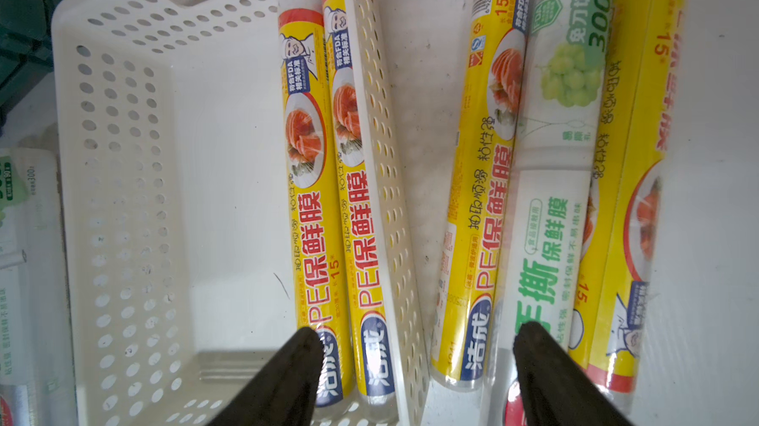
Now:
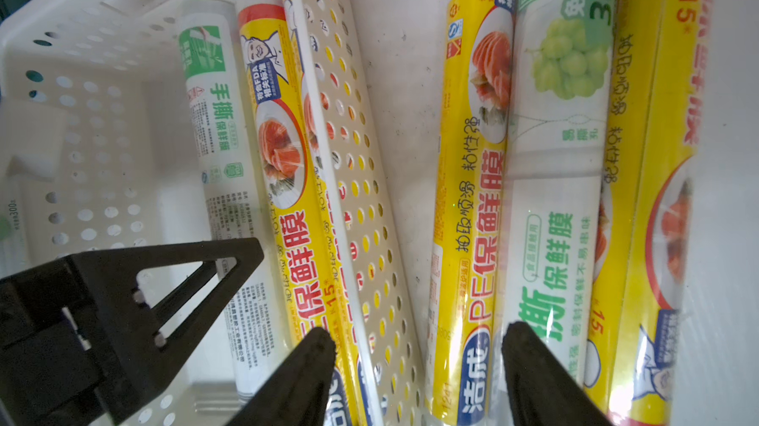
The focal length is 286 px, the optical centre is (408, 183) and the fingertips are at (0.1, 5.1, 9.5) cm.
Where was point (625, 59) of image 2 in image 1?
[614, 80]
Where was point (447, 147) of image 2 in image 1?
[465, 140]
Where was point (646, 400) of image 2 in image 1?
[619, 355]
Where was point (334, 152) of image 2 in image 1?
[371, 139]
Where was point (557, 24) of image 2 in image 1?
[563, 47]
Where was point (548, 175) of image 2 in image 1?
[549, 167]
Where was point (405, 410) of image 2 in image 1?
[411, 365]
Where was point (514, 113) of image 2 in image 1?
[523, 116]
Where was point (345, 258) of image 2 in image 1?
[378, 227]
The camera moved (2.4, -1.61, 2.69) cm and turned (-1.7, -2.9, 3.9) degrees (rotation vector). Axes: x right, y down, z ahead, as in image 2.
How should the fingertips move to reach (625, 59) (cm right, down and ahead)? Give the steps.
Same point in image 1: (614, 80)
Lens distortion: small
Without the rotation = (614, 80) rotated by (1.7, 2.9, -3.9) degrees = (631, 51)
Shift in y = 51 - 59 = -8 px, too small to triangulate
Depth by eye ~ 14.2 cm
Right of the camera ~ 10.8 cm
Down from the camera ~ -5.8 cm
From the fingertips = (right, down, depth) - fingertips = (10.8, -5.8, 14.2) - (0.1, 5.1, 9.5) = (10.7, -10.9, 4.7) cm
Would the fingertips close on that exact spot? no
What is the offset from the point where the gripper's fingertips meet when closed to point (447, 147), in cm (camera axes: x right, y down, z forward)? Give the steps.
Same point in image 1: (465, 140)
Lens distortion: small
Without the rotation = (465, 140) rotated by (1.7, 2.9, -3.9) degrees = (477, 126)
Shift in x = 477 - 447 = 30 px
Pixels from centre = 477 - 408 = 69 px
Depth = (focal length * move right - pixels from centre * move ahead) / shift = (286 * 2.4 - 69 * 2.69) / 30 = (686.4 - 185.61) / 30 = 500.79 / 30 = 16.7 cm
Right of the camera = (x - centre x) * depth / focal length = (447 - 408) * 16.7 / 286 = 2.3 cm
Down from the camera = (y - centre y) * depth / focal length = (147 - 183) * 16.7 / 286 = -2.1 cm
From the fingertips = (right, down, depth) - fingertips = (2.3, -2.1, 16.7) - (0.1, 5.1, 9.5) = (2.2, -7.2, 7.2) cm
Would the fingertips close on that exact spot? no
